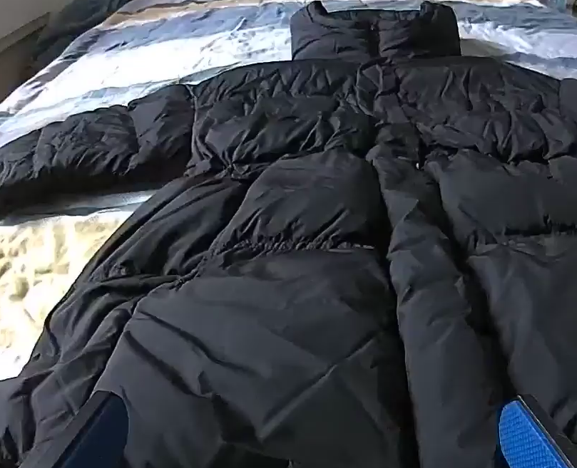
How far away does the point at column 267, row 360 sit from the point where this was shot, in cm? 19.2
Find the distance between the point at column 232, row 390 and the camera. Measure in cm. 18.2
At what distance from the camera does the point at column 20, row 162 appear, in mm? 468
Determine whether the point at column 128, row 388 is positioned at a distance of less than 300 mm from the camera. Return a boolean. true
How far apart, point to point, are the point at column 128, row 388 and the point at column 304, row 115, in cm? 35.6
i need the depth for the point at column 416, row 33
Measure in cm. 66.1
